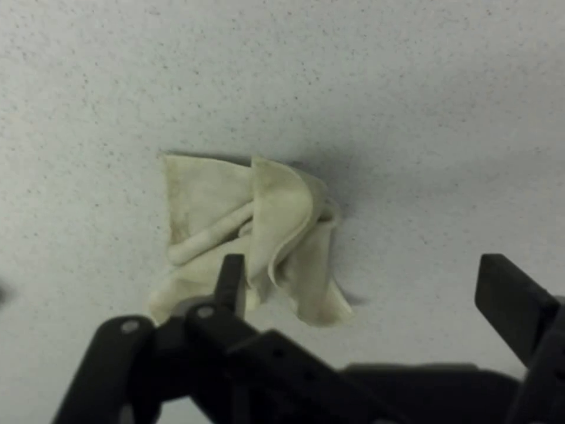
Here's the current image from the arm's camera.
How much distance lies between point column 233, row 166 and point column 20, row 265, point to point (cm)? 19.8 cm
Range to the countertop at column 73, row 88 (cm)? 30.3 cm
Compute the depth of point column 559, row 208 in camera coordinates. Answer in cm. 43.7 cm
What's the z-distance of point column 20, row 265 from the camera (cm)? 35.9 cm
